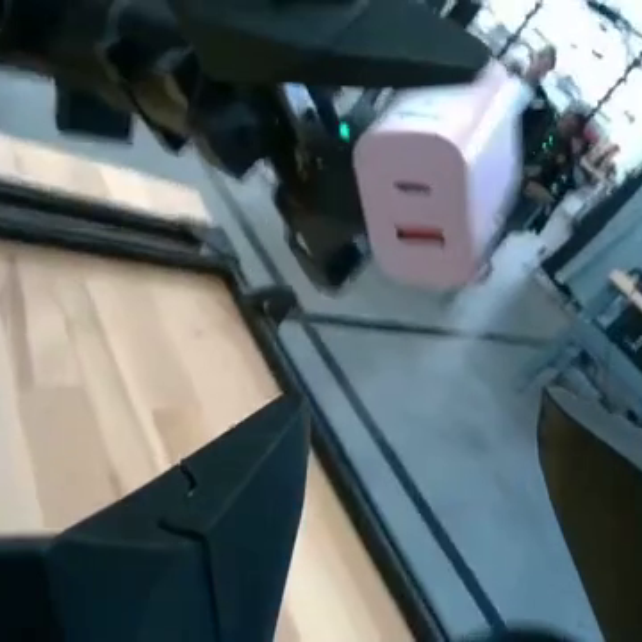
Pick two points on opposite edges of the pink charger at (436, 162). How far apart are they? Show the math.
True size ≈ 4.8 cm
Endpoints: (422, 286), (446, 87)
Size in pixels = √((446 − 422)² + (286 − 87)²) = 200 px
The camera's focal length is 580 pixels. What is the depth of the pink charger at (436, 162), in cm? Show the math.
Depth = focal length × true size ÷ size in pixels = 580 × 4.8 ÷ 200 = 13.9 cm
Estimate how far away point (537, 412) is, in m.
3.176
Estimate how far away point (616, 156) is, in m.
3.917
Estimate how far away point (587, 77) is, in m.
3.882
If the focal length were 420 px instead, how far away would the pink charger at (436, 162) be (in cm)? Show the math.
Depth = focal length × true size ÷ size in pixels = 420 × 4.8 ÷ 200 = 10.1 cm
